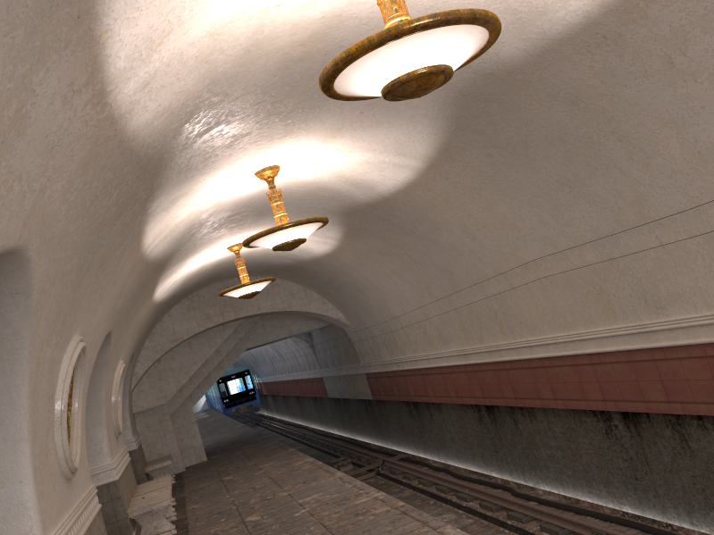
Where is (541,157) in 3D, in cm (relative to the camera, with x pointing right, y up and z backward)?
(175, 104, -755)

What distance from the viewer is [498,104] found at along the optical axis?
6.98 metres

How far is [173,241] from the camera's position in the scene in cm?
1000

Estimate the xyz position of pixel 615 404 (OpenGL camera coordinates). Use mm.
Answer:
(2852, -1512, -8793)

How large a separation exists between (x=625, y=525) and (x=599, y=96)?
518 centimetres

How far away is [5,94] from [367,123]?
5.23 m

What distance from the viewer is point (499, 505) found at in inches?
441

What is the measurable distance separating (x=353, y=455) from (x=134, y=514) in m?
9.58

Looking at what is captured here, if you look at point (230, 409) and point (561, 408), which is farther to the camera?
point (230, 409)

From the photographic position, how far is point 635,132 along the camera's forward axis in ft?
20.9

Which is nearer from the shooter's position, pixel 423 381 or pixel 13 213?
pixel 13 213

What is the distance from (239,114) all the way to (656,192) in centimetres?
356

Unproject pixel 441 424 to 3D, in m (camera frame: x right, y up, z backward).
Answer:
(1.61, -3.02, -15.21)

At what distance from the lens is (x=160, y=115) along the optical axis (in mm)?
5165

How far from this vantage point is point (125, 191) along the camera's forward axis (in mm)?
5897

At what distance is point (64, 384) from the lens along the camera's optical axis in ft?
21.0

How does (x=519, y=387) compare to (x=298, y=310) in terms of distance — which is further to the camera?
(x=298, y=310)

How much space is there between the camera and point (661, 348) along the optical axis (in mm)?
7708

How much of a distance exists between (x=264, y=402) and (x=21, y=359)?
40172mm

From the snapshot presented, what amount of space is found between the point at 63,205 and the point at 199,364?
47.7ft

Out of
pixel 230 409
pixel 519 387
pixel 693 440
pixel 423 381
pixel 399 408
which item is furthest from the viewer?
pixel 230 409

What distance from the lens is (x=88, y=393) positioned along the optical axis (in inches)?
425

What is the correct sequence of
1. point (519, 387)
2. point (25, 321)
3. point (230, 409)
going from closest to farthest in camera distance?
point (25, 321) < point (519, 387) < point (230, 409)
